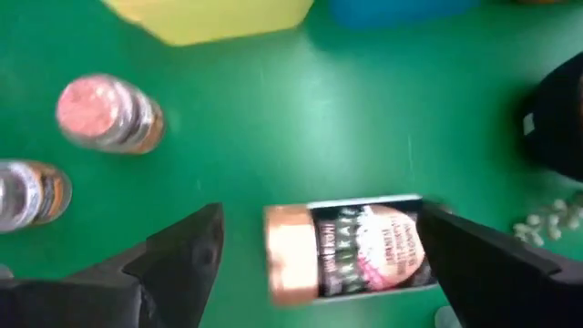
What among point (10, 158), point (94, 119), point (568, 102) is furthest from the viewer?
point (10, 158)

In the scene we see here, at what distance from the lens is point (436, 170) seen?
8.75 inches

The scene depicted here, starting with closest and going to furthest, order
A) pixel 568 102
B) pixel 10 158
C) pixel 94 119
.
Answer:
1. pixel 94 119
2. pixel 568 102
3. pixel 10 158

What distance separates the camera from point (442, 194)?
0.728ft

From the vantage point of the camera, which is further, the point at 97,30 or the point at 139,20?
the point at 97,30

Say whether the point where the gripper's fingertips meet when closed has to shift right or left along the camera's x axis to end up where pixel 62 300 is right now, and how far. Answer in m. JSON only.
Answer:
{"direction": "left", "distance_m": 0.043}

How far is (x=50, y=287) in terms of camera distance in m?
0.04

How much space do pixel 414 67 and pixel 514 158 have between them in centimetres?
10.4

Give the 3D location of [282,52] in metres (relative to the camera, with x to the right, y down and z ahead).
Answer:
(-0.009, -0.084, 0.218)

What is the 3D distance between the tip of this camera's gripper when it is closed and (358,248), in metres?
0.06

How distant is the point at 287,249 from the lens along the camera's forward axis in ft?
0.51

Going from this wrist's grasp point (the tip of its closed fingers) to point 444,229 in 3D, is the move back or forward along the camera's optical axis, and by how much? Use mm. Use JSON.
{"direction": "back", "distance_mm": 19}

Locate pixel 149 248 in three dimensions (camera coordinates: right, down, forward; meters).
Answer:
(-0.035, 0.020, 0.070)

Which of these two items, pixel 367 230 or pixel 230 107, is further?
pixel 230 107

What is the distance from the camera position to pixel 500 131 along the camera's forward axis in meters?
0.23

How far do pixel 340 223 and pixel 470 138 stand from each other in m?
0.14

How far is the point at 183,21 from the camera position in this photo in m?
0.18

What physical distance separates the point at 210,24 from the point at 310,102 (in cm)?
8.4

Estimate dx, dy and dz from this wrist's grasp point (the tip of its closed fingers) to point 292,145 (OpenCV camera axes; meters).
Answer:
(-0.012, -0.033, 0.108)

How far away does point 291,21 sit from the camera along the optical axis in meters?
0.21

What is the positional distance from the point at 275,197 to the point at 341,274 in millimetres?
80

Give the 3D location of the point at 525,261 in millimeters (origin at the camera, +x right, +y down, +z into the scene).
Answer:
(50, 21, 64)

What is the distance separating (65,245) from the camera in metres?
0.20

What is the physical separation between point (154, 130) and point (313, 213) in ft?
0.38

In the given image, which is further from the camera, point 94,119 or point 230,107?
point 230,107

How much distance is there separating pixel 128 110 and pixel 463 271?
0.554 feet

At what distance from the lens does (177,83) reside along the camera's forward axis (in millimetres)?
212
